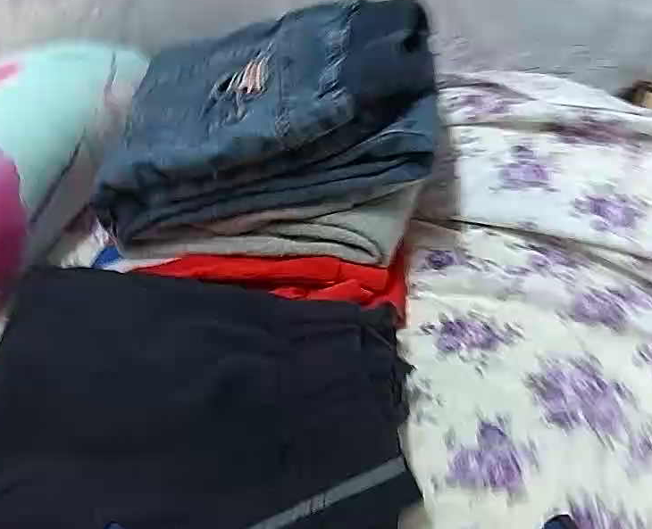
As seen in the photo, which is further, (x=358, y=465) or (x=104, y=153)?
(x=104, y=153)

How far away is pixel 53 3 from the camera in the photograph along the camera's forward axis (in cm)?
55.6

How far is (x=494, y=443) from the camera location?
0.286 metres

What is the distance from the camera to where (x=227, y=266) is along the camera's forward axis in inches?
13.46

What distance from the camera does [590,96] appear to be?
440 mm

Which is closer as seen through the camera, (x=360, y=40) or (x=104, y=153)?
(x=360, y=40)

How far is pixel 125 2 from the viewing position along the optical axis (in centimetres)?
55.1

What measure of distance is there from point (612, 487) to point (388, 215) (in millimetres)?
211

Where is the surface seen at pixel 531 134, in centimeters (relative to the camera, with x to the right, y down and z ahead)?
(17.5, -11.8, 44.6)

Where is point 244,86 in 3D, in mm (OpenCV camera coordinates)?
(-54, -122, 359)

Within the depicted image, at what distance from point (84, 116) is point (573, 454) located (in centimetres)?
46.5

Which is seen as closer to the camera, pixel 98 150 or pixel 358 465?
pixel 358 465

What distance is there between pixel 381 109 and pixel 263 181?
8.1 centimetres

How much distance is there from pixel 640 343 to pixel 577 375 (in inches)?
2.71

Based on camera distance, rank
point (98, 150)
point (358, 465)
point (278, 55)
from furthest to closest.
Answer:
point (98, 150)
point (278, 55)
point (358, 465)

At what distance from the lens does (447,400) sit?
31.1cm

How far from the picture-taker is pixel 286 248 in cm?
34.0

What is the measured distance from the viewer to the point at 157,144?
35.1 centimetres

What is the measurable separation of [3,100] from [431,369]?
0.407 meters

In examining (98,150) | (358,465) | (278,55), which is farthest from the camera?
(98,150)

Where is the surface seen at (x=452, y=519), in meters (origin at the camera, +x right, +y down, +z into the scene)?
(0.064, 0.125, 0.248)

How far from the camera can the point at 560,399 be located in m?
0.312

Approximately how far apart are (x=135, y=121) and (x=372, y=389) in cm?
27.0
